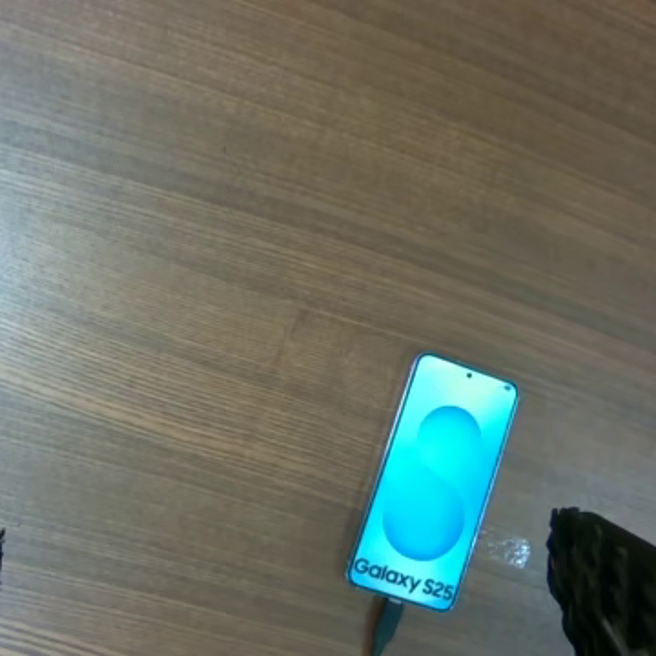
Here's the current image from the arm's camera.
- the phone near column 456, row 410 real width: 6.9 centimetres
